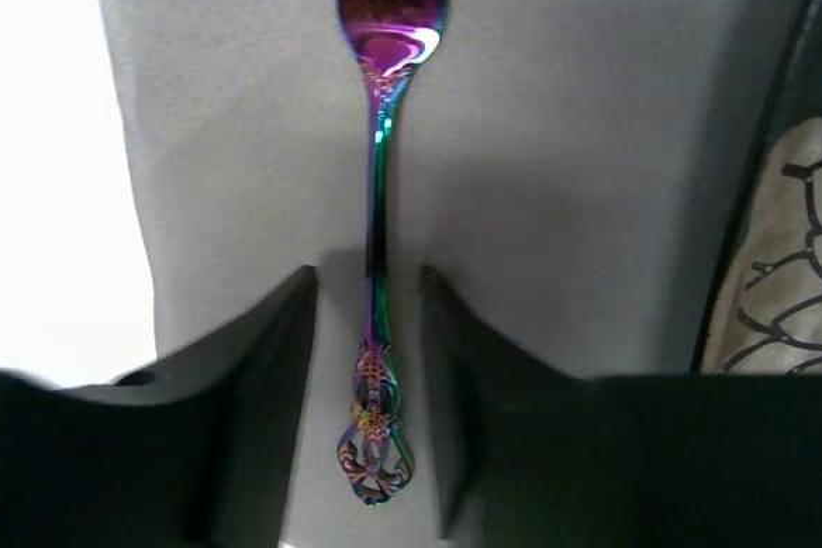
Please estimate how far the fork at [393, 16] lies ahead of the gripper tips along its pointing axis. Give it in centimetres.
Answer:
Roughly 2.6 cm
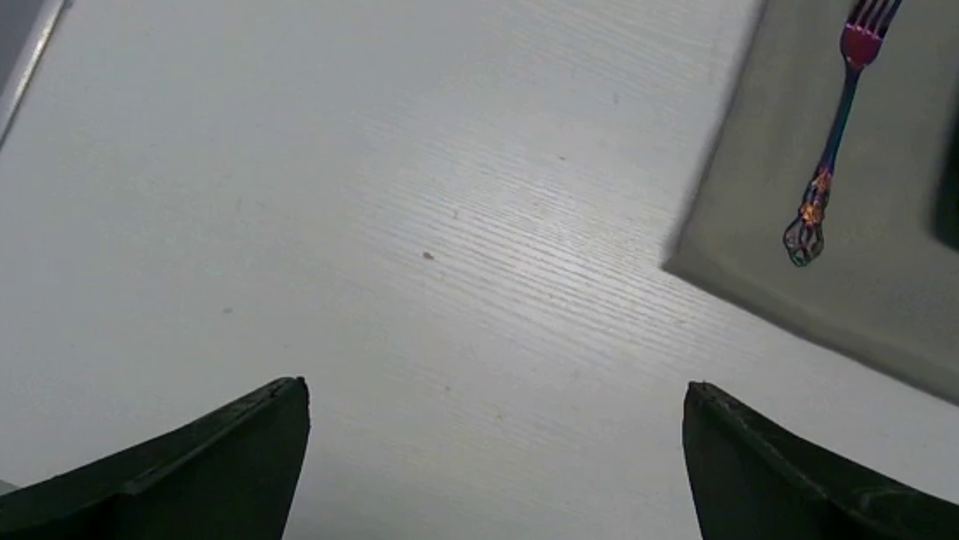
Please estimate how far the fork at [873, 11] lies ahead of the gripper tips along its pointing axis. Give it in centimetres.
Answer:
Roughly 34.8 cm
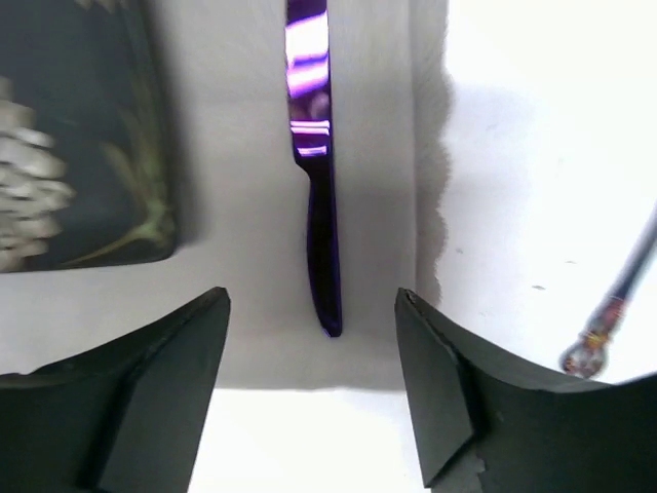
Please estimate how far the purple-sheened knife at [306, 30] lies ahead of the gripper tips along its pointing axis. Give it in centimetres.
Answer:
Roughly 10.4 cm
